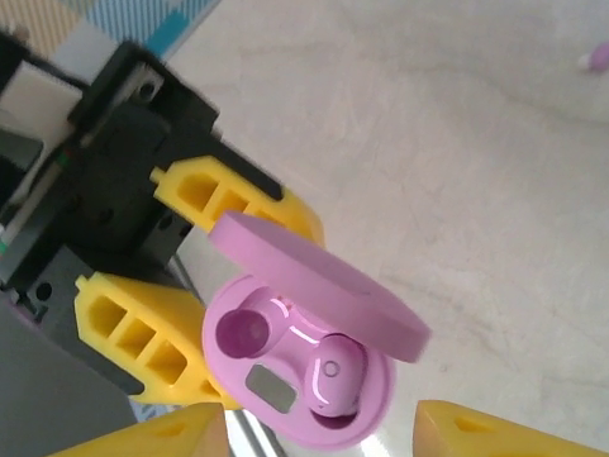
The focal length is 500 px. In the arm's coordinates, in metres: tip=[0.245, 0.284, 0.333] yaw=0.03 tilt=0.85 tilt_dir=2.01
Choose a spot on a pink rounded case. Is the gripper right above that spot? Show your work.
Pink rounded case: pixel (304, 333)
Going straight down, the gripper lands at: (383, 417)
Offset right in the picture: about -0.019 m
Offset up in the picture: about 0.023 m
Picture right, in the arm's axes = (cos(yaw), sin(yaw)) = (cos(0.03), sin(0.03)) = (1.000, 0.030)
Picture up, in the arm's axes = (-sin(yaw), cos(yaw)) = (-0.030, 1.000)
Move = offset right * picture right + offset up * picture up = -0.019 * (1.000, 0.030) + 0.023 * (-0.030, 1.000) = (-0.020, 0.022) m
New position = tip + move = (0.245, 0.284) + (-0.020, 0.022) = (0.225, 0.306) m
Distance to move = sqrt((-0.020)^2 + 0.022^2) = 0.030 m
Lined up (within 0.02 m)? 0.030 >= 0.02, so no
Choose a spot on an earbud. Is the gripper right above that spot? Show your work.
Earbud: pixel (337, 363)
Going straight down, the gripper lands at: (383, 417)
Offset right in the picture: about -0.009 m
Offset up in the picture: about 0.013 m
Picture right, in the arm's axes = (cos(yaw), sin(yaw)) = (cos(0.03), sin(0.03)) = (1.000, 0.030)
Picture up, in the arm's axes = (-sin(yaw), cos(yaw)) = (-0.030, 1.000)
Move = offset right * picture right + offset up * picture up = -0.009 * (1.000, 0.030) + 0.013 * (-0.030, 1.000) = (-0.009, 0.013) m
New position = tip + move = (0.245, 0.284) + (-0.009, 0.013) = (0.236, 0.297) m
Distance to move = sqrt((-0.009)^2 + 0.013^2) = 0.016 m
Lined up (within 0.02 m)? 0.016 < 0.02, so yes
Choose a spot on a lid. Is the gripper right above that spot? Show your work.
Lid: pixel (314, 279)
Going straight down, the gripper lands at: (383, 417)
Offset right in the picture: about -0.001 m
Offset up in the picture: about 0.029 m
Picture right, in the arm's axes = (cos(yaw), sin(yaw)) = (cos(0.03), sin(0.03)) = (1.000, 0.030)
Picture up, in the arm's axes = (-sin(yaw), cos(yaw)) = (-0.030, 1.000)
Move = offset right * picture right + offset up * picture up = -0.001 * (1.000, 0.030) + 0.029 * (-0.030, 1.000) = (-0.002, 0.029) m
New position = tip + move = (0.245, 0.284) + (-0.002, 0.029) = (0.243, 0.313) m
Distance to move = sqrt((-0.002)^2 + 0.029^2) = 0.029 m
Lined up (within 0.02 m)? 0.029 >= 0.02, so no
